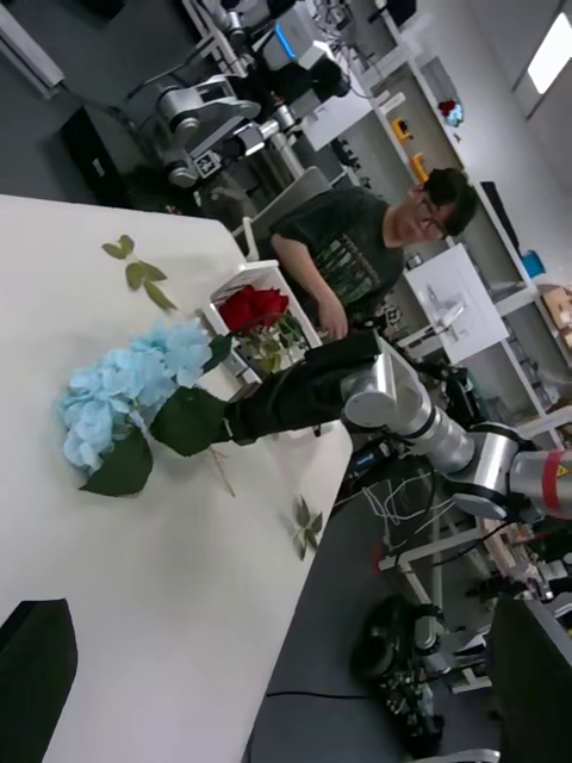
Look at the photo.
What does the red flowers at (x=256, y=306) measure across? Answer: 0.4 ft
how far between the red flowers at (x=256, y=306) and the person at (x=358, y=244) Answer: 2.3 ft
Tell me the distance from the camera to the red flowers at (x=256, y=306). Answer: 3.1 ft
